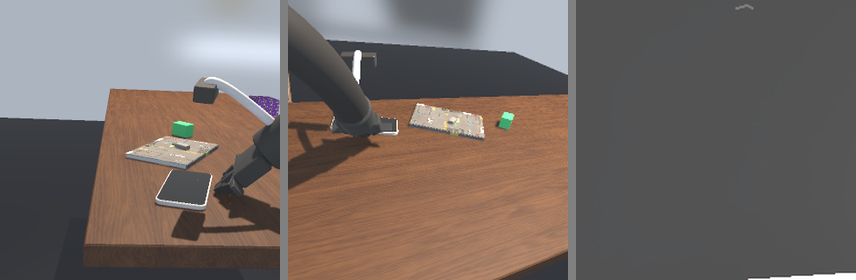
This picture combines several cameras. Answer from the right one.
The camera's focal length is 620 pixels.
**So how far is pixel (809, 155) from the phone at (784, 126)? Use inches. Leave out the unit.**
0.3

**depth of the phone at (784, 126)
Use inches. Leave out the unit.**
5.6

**What's the depth to pixel (809, 155)? Use inches. Leave out the unit.**
5.6

**What distance is pixel (711, 68) from the camera at? Use inches. Leave out the unit.**
5.7

**Find the distance between pixel (675, 191) and the camera. Use inches. Leave out the unit.**
5.6

**How far are pixel (737, 162) and pixel (618, 90) from each other? Use inches. Leave out the unit.**
1.2

**How much distance separates the camera from pixel (737, 162)? Use inches. Leave out the unit.**
5.6

**distance pixel (711, 68) and pixel (675, 191)
Use inches. Leave out the unit.**
1.1

